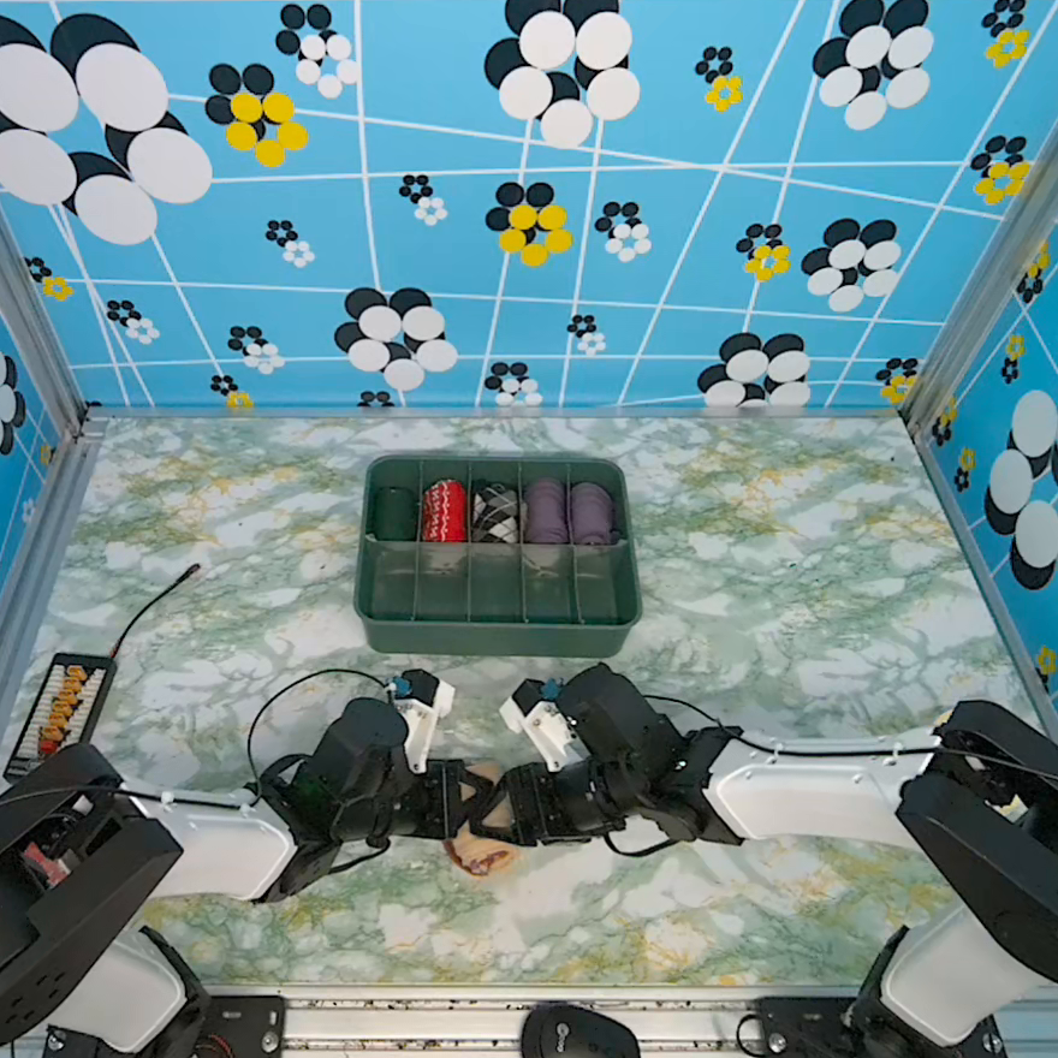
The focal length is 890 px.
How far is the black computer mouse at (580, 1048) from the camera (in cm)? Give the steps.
Edge pixels: (521, 1048), (640, 1048)
True span ≈ 10.0 cm
Span in the image = 640 − 521 = 119 px
Depth = focal length × true span ÷ span in the image = 890 × 10.0 ÷ 119 = 74.8 cm
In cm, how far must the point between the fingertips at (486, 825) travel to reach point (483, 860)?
3.5
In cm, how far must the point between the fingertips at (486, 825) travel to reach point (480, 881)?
5.0
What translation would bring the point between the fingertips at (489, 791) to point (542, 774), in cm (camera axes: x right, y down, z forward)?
4.3, -4.1, -7.7
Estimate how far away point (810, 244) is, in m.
1.064
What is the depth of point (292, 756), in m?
0.722
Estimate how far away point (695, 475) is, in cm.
115.7
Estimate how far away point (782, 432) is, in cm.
120.5
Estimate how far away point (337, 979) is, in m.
0.788
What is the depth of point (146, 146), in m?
0.957
